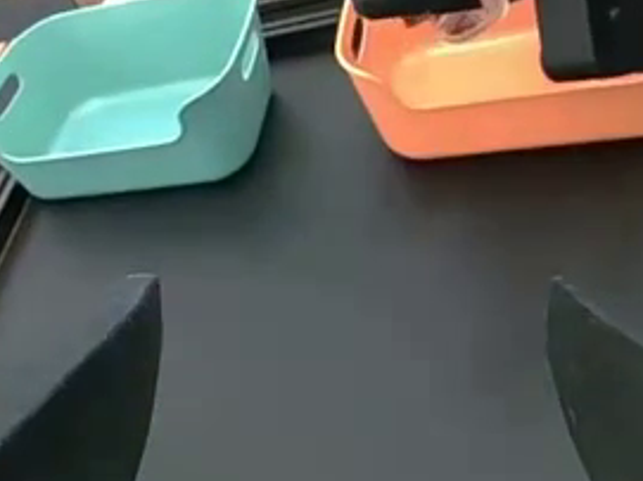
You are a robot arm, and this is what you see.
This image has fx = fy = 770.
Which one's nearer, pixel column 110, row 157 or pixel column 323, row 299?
pixel column 323, row 299
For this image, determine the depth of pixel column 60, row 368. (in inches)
3.0 inches
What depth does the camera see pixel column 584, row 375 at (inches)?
3.8 inches
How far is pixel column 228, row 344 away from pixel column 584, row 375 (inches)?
13.2 inches
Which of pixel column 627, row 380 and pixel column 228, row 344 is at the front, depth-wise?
pixel column 627, row 380
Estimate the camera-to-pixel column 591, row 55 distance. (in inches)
11.9 inches
